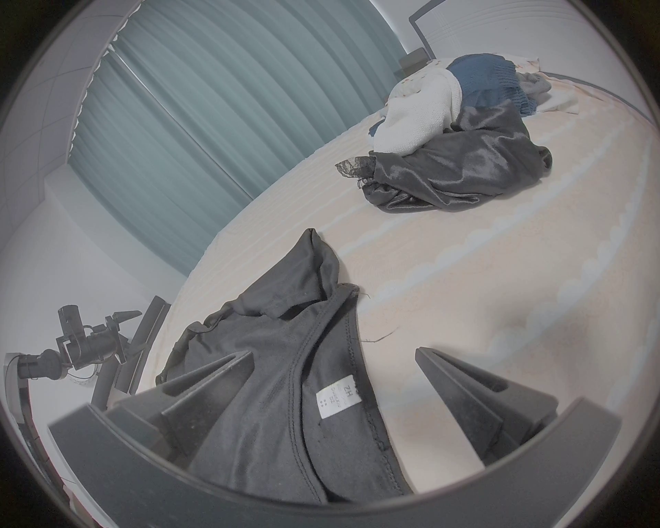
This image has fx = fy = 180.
> Is the surface at [416, 416] more remote from the camera than the surface at [313, 163]?
No
> Please compute the straight-line distance between the surface at [243, 300] and the surface at [364, 224]. Give it in m. Number only.
0.195
> How long would a straight line from the surface at [313, 149] to the surface at [377, 329] be, in m? Number only.
1.464
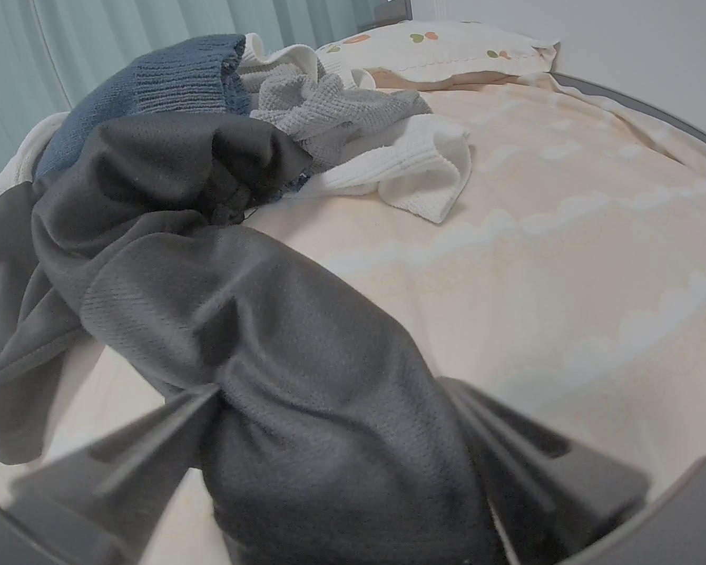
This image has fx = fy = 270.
> Is the surface at [477, 156] more remote from the camera than the surface at [334, 3]?
No
> Please compute the straight-line distance between the surface at [179, 134] and the surface at [477, 156]. Give it in m. Number only.
0.197
> How long would a straight line from the surface at [249, 399] to the surface at [198, 59] be, in m? Number only.
0.196
